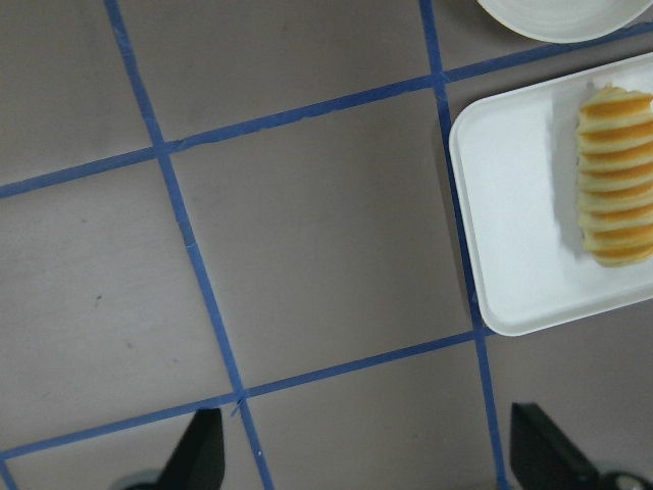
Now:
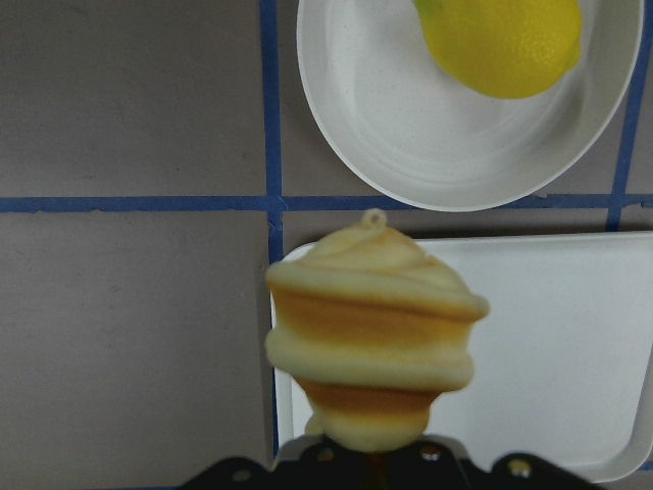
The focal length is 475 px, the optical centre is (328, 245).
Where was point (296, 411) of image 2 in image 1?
[483, 258]
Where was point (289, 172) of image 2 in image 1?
[445, 49]
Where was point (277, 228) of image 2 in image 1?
[442, 99]
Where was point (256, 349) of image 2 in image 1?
[442, 210]
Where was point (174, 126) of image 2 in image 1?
[354, 33]
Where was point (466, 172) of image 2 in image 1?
[586, 12]
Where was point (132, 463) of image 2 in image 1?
[356, 336]
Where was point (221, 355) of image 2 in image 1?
[415, 221]
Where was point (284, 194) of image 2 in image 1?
[444, 69]
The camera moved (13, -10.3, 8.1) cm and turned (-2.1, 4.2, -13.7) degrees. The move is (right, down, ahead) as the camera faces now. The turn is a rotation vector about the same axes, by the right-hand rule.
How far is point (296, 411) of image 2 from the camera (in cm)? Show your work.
In image 1: (483, 258)
Lens distortion: small
Without the rotation = (483, 258) rotated by (2.1, -4.2, 13.7) degrees = (440, 272)
Disparity in x = 440 − 296 = 144 px
Pixels from centre = 440 − 328 = 112 px
Depth = (focal length × move right − pixels from centre × move ahead) ÷ disparity = (475 × 13 − 112 × 8.1) ÷ 144 = (6175 − 907.2) ÷ 144 = 5267.8 ÷ 144 = 36.6 cm
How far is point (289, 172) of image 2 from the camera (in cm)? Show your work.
In image 1: (445, 49)
Lens distortion: small
Without the rotation = (445, 49) rotated by (2.1, -4.2, 13.7) degrees = (455, 62)
Disparity in x = 455 − 289 = 166 px
Pixels from centre = 455 − 328 = 127 px
Depth = (focal length × move right − pixels from centre × move ahead) ÷ disparity = (475 × 13 − 127 × 8.1) ÷ 166 = (6175 − 1028.7) ÷ 166 = 5146.3 ÷ 166 = 31.0 cm
